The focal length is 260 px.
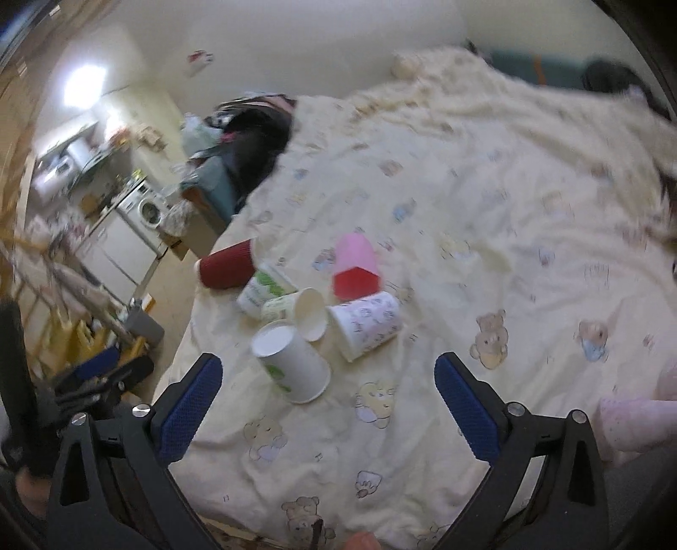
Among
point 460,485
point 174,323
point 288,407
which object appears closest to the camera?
point 460,485

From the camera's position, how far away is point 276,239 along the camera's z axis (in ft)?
1.80

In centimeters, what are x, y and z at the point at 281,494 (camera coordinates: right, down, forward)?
(-5.0, 22.8, 20.7)

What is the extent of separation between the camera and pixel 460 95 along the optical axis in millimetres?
730

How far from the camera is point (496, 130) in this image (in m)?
0.49

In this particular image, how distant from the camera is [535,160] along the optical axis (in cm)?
36.8

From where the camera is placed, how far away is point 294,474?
22.2 centimetres

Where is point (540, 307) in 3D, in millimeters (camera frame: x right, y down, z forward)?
(249, 30, 230)

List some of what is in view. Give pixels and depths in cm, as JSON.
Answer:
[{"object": "white-purple cup", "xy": [366, 325], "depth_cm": 26.8}]

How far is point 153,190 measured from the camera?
7.905 ft

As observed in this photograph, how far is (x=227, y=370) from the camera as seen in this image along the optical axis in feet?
1.20

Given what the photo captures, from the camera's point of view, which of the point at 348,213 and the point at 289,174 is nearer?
the point at 348,213

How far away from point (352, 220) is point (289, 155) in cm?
51.0

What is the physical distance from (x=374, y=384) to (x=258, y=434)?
0.487 ft

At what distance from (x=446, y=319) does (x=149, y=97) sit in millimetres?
4011

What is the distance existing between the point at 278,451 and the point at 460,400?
0.25 metres

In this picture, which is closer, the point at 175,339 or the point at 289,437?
the point at 289,437

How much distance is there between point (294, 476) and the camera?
0.22m
